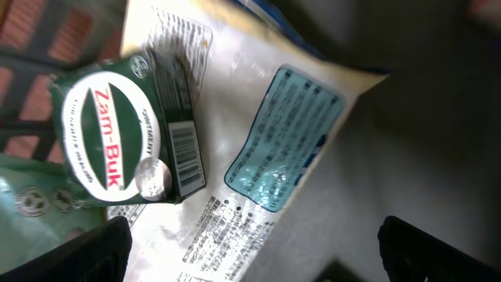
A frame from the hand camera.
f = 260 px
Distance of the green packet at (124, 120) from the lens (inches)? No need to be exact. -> It's roughly 4 inches from the lens.
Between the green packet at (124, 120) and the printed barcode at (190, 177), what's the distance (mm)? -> The distance is about 37 millimeters.
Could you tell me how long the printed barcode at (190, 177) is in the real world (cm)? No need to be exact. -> 3 centimeters or so.
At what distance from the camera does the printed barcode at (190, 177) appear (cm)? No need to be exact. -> Roughly 11 centimeters from the viewpoint.
